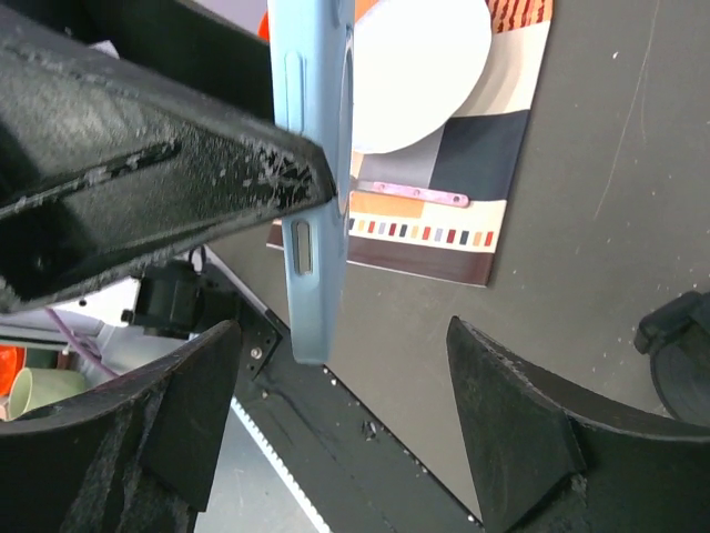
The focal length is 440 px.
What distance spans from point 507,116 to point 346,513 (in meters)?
0.422

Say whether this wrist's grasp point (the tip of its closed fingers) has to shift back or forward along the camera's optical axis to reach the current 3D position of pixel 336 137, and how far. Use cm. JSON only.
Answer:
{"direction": "back", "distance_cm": 4.2}

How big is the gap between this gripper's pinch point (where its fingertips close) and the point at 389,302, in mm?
313

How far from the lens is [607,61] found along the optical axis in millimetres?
386

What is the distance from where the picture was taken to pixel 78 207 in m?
0.102

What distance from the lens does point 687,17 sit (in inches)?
14.05

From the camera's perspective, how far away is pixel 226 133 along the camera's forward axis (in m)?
0.092

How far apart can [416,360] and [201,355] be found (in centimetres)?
33.8

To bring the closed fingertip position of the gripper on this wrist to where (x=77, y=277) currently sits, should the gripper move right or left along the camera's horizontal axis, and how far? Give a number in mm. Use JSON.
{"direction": "left", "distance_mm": 64}

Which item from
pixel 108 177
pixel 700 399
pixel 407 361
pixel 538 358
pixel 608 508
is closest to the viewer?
pixel 608 508

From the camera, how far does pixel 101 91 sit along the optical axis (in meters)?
0.088

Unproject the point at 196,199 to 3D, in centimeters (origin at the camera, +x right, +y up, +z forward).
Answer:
(-3.7, 1.7, 10.1)

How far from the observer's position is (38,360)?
77.9 cm

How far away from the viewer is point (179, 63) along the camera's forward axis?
0.159 meters

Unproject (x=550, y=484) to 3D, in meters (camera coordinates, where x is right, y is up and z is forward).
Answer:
(0.034, -0.037, 0.074)

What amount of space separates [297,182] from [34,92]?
0.185 ft

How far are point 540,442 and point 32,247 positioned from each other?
0.120 metres

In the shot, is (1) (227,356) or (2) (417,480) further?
(2) (417,480)

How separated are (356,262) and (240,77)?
13.54 inches

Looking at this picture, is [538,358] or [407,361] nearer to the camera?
[538,358]

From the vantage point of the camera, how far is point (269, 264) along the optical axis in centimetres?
58.2

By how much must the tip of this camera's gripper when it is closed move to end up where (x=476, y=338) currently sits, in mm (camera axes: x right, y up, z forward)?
(38, 1, -26)

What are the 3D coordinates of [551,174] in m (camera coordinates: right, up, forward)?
(0.178, 0.086, 0.391)

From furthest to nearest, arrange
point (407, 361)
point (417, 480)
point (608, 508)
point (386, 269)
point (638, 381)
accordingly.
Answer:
point (386, 269), point (407, 361), point (417, 480), point (638, 381), point (608, 508)

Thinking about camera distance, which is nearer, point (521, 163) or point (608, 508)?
point (608, 508)

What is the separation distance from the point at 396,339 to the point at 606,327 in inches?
7.46

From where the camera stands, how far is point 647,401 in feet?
1.026
